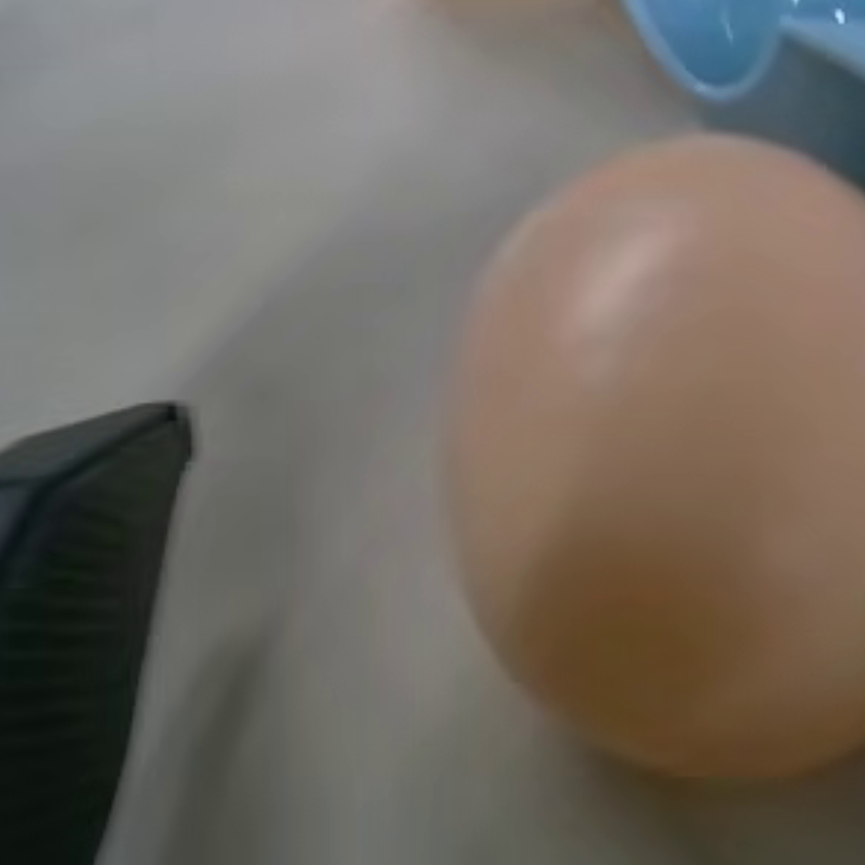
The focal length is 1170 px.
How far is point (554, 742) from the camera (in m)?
0.092
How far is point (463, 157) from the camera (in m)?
0.150
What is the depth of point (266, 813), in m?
0.091
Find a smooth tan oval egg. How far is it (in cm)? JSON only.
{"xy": [716, 419], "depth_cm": 7.5}
